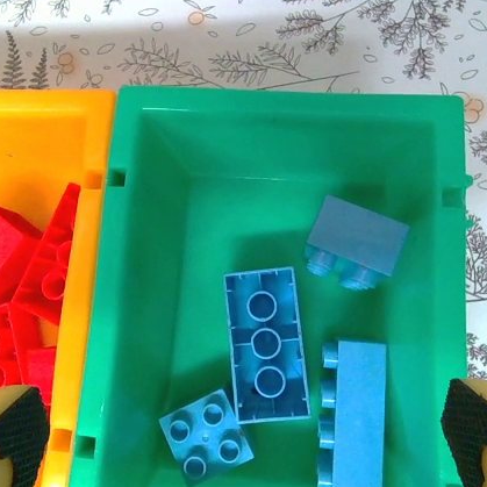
### With a dark bar growing down from the image's top, would the studded blue brick at [356, 242] stay uncovered longer than the blue lego at [267, 364]?
no

### Going by the picture, should the studded blue brick at [356, 242] be shifted left or right to make it more off-centre?
right

### If you stuck a marker halfway between the studded blue brick at [356, 242] and the blue lego at [267, 364], which side of the marker would the studded blue brick at [356, 242] be on, left or right?
right

### In top-left-origin pixel coordinates, is the y of the blue lego at [267, 364] minus the y of the studded blue brick at [356, 242] positive or negative?
positive

